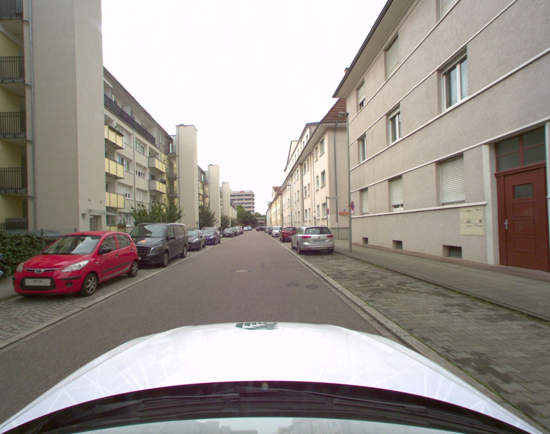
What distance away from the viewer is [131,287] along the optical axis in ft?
21.7

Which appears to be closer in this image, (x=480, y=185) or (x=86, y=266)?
(x=86, y=266)

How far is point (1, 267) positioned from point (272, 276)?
7807 mm

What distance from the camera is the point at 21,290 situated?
5116mm

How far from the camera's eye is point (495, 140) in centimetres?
730

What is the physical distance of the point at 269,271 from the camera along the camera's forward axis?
8313 millimetres

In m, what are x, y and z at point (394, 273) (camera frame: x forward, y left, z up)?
(7.67, -3.39, -1.62)

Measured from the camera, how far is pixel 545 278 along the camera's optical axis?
235 inches

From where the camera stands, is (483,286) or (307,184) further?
(307,184)

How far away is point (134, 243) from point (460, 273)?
9746 mm

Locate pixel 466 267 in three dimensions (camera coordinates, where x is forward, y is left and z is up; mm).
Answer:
(7770, -5386, -1421)

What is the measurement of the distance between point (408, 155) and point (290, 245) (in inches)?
391

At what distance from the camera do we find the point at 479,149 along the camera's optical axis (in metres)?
7.60

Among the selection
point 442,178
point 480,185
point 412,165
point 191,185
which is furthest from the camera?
point 191,185

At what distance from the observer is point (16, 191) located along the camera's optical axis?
38.8 feet

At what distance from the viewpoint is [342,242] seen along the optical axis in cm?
1872

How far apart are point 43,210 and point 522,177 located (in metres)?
18.2

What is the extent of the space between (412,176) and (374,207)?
342 cm

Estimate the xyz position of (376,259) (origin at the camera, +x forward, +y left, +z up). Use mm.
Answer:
(10055, -3774, -1608)

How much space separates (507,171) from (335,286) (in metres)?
5.21

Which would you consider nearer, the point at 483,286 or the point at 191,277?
the point at 483,286

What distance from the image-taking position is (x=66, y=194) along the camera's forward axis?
1199 cm

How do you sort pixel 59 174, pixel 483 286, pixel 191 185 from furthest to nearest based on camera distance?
pixel 191 185 → pixel 59 174 → pixel 483 286
